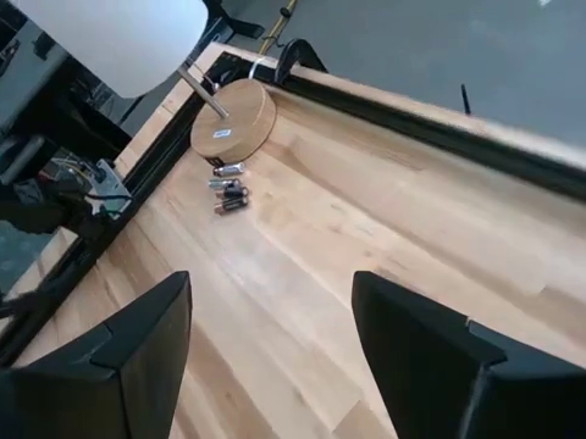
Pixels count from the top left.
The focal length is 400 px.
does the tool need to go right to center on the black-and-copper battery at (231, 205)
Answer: no
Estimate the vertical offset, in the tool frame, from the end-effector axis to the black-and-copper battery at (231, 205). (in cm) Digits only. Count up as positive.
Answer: -11.6
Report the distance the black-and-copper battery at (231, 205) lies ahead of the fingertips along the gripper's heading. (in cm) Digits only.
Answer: 41.9
